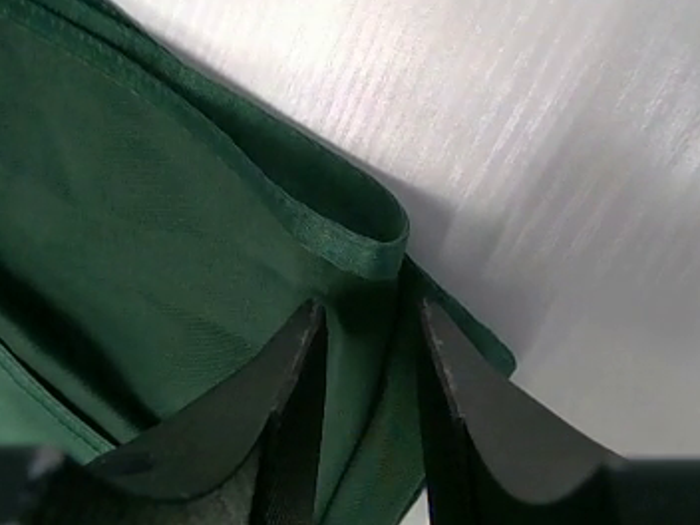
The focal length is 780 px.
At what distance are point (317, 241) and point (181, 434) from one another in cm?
8.6

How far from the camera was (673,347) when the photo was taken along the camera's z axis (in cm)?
14.3

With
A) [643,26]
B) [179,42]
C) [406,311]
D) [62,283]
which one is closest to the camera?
[643,26]

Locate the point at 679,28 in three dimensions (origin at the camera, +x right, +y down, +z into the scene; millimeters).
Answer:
(58, -41, 133)

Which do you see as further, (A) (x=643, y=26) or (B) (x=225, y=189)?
(B) (x=225, y=189)

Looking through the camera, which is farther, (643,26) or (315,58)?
(315,58)

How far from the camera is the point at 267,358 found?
0.375 feet

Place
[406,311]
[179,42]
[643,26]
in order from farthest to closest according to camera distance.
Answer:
[179,42], [406,311], [643,26]

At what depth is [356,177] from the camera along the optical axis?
0.165 metres

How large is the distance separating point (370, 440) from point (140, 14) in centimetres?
11.7

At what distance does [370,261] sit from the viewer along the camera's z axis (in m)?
0.162

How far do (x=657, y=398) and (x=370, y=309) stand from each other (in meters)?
0.059

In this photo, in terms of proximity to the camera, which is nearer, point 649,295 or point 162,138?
point 649,295

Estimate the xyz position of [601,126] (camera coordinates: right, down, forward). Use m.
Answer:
(0.047, -0.025, 0.142)

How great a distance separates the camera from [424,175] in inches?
6.37

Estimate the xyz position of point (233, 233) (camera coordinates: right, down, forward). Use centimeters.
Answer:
(-2.7, -0.7, 18.3)

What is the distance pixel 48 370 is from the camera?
8.29 inches

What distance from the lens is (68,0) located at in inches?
7.77

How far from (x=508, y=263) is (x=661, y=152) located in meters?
0.036

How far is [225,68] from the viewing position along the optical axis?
0.182 meters

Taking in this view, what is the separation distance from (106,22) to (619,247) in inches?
5.25

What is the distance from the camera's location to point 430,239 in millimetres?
163
